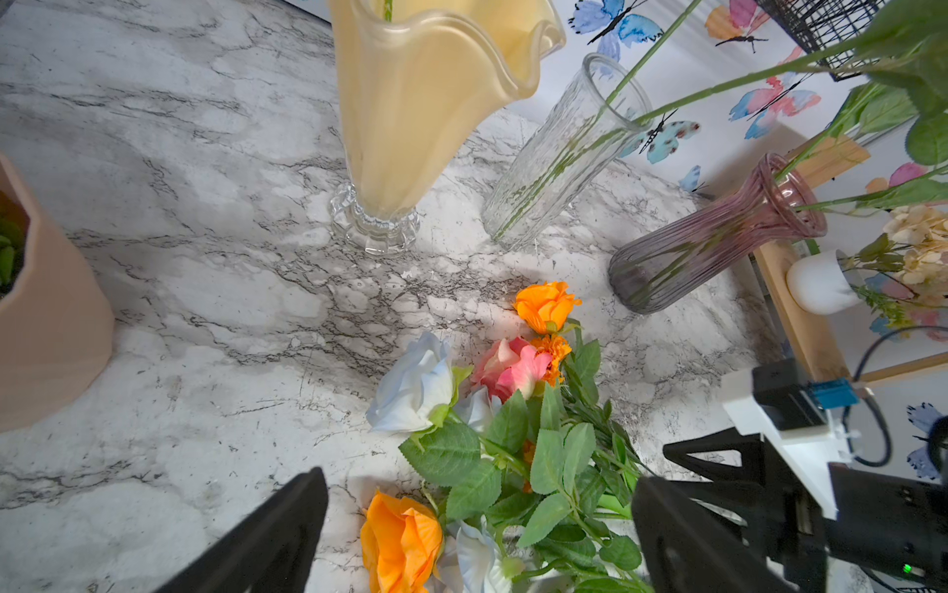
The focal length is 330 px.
Which way, left or right, should you tell someone standing in front of the camera and facing it to turn so the purple vase at (659,266) is straight ahead?
left

To drag a selection box from the center of the orange rose at (400,529) to the center of the yellow ruffled vase at (432,68) in top-origin pixel coordinates, would the y displacement be negative or positive?
negative

If I want a cropped picture showing the pale blue-white rose at (416,386) without the purple vase at (659,266), should I cut from the left or right side?
right

If a function returns true when its first argument is farther from the camera, does `check(the yellow ruffled vase at (432,68), the purple vase at (659,266))` return true?
no

Compared with the yellow ruffled vase at (432,68), does the purple vase at (659,266) have more room between it and the photo's top edge?
yes

